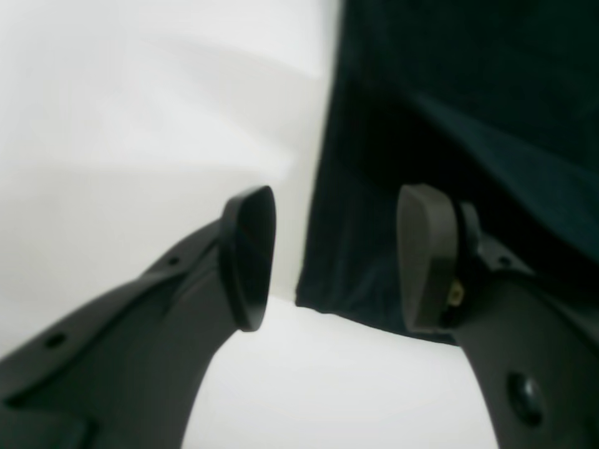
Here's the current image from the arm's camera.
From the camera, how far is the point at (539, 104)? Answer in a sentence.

From the look of it, the point at (539, 104) is 6in from the camera.

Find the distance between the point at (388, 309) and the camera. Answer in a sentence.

Looking through the camera, the point at (388, 309) is about 6in away.

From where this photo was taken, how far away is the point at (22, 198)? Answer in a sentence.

Seen from the camera, the point at (22, 198) lies at a depth of 7in.

